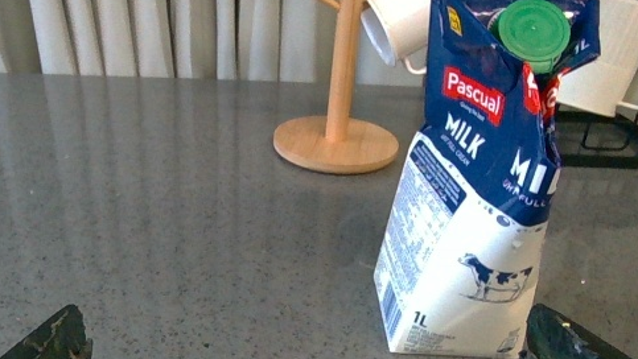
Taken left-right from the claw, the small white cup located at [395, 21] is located 11.7 centimetres right.
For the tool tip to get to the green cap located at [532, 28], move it 11.0 centimetres right, 2.3 centimetres up and 14.9 centimetres forward.
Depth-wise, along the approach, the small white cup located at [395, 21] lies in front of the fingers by 39.1 centimetres.
